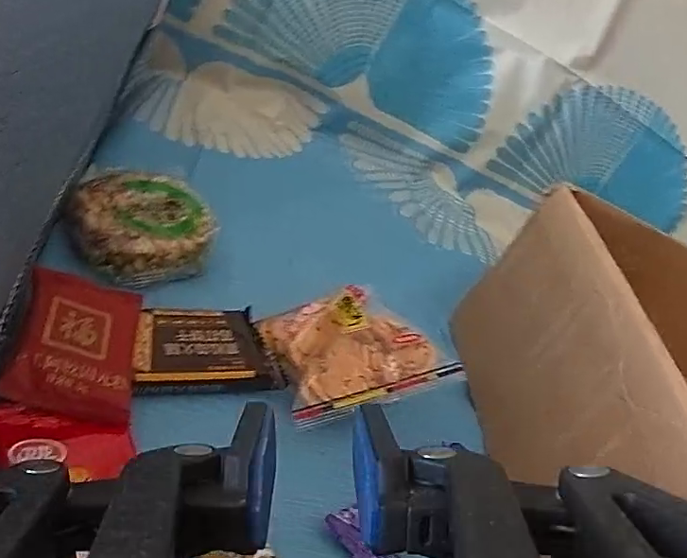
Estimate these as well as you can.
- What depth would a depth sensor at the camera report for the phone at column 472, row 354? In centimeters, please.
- Not in frame
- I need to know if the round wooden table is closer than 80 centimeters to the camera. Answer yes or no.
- Not in frame
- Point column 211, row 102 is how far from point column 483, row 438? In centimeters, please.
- 35.4 centimeters
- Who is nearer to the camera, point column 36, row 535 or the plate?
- Not found
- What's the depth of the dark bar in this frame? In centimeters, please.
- 33.1 centimeters
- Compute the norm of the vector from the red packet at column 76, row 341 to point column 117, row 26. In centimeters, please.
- 16.7 centimeters
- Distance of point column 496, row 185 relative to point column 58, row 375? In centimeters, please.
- 52.5 centimeters
